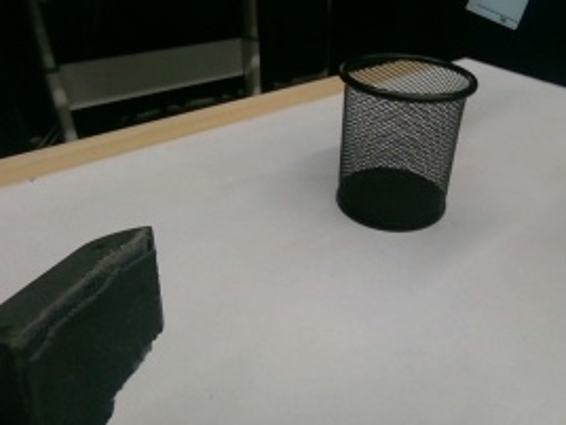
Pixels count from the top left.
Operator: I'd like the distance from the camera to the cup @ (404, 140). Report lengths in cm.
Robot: ~27.7 cm
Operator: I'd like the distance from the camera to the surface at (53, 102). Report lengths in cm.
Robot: ~156.6 cm
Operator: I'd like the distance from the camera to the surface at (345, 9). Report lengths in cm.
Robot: ~165.5 cm
